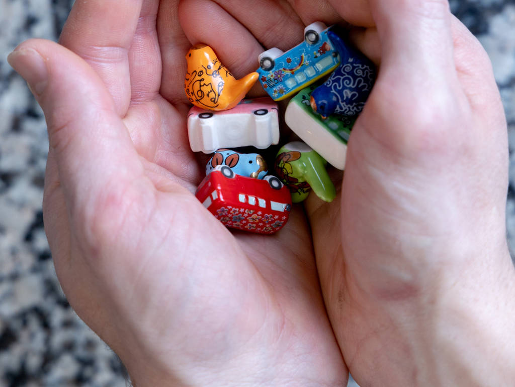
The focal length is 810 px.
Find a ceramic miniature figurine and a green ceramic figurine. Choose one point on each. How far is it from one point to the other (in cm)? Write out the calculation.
Ceramic miniature figurine: at (245, 201), depth ≈ 27.4 cm
Green ceramic figurine: at (304, 172), depth ≈ 27.9 cm
Gap in the image plane ≈ 2.2 cm
Depth gap = 27.9 − 27.4 = 0.5 cm
Total distance = √(gap in the image plane² + depth gap²) = √(2.2² + 0.5²) = 2.3 cm
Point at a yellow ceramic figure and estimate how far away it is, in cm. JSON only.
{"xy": [213, 81], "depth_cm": 28.2}
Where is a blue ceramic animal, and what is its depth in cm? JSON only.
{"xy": [345, 82], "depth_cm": 26.2}
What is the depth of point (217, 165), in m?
0.285
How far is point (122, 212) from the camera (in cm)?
23.1
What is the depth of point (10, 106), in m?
0.331
